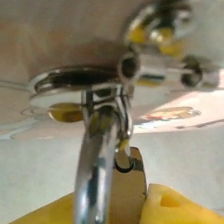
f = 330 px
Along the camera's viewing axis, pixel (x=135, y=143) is 6 inches out.
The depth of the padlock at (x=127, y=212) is 3 inches.
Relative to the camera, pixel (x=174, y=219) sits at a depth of 3 inches.
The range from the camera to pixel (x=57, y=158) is 5 inches.
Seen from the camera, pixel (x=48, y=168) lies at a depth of 5 inches.
